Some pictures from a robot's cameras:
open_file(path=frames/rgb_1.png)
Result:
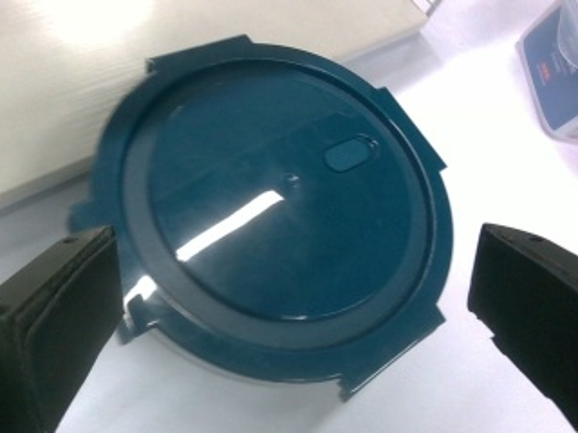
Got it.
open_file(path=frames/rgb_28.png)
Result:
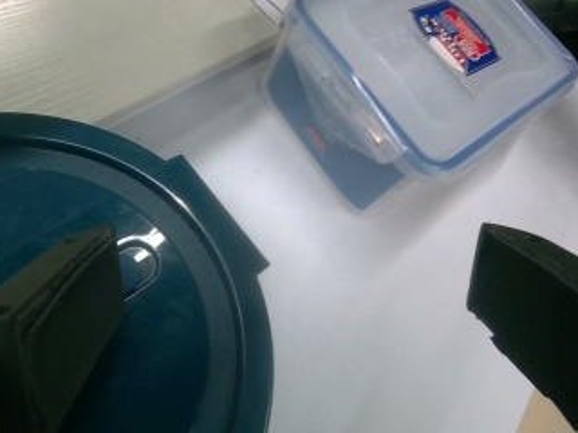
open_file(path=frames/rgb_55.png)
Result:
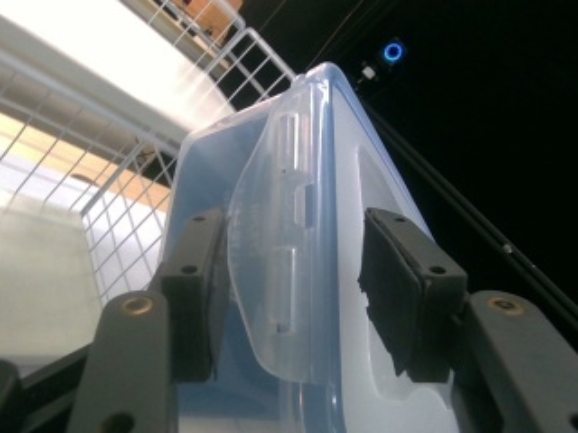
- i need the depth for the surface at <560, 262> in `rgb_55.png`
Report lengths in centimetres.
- ~97.5 centimetres
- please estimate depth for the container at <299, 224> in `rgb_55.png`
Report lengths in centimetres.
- ~9.9 centimetres
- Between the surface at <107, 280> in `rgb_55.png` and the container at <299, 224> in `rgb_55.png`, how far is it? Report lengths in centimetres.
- ~30.5 centimetres
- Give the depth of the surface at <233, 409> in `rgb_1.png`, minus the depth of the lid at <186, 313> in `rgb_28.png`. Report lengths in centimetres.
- 7.0 centimetres
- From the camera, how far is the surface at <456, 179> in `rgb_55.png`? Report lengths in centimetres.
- ~112.4 centimetres
